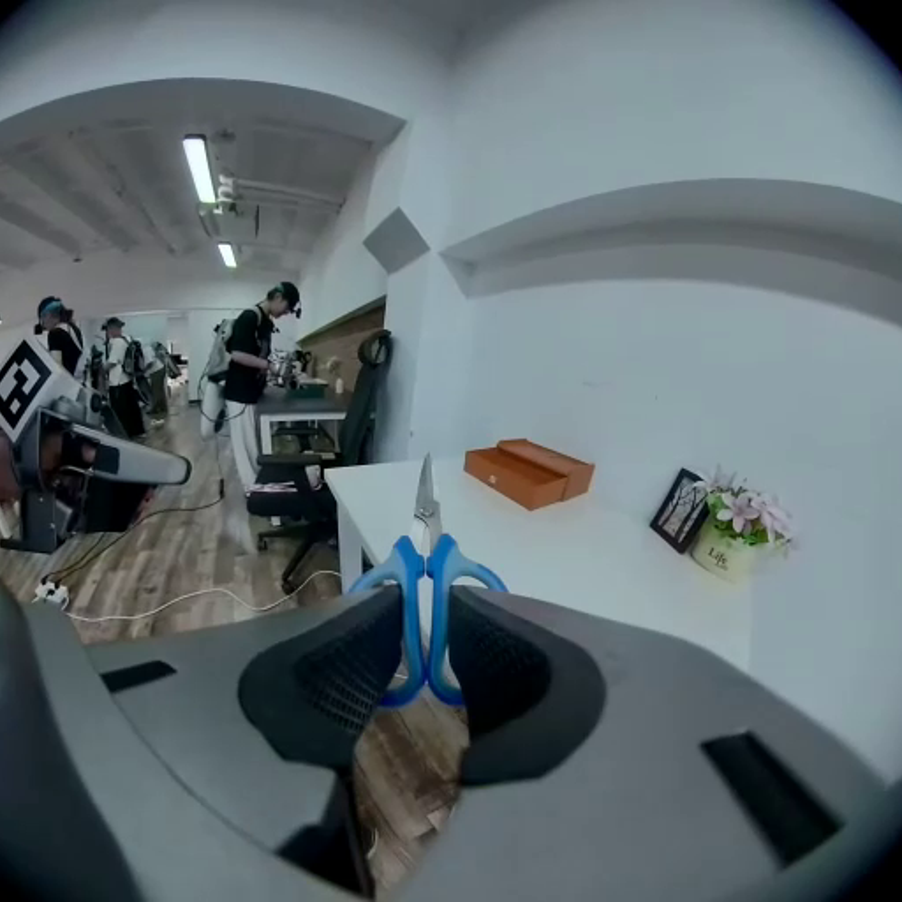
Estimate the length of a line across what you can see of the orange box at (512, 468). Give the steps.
Actual span ≈ 35.8 cm
Edges: (467, 451), (581, 494)
Apparent span = sqrt((581 - 467)^2 + (494 - 451)^2) = 122 px
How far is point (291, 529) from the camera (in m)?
1.62
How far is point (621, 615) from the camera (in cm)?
30.6
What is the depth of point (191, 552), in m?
1.39
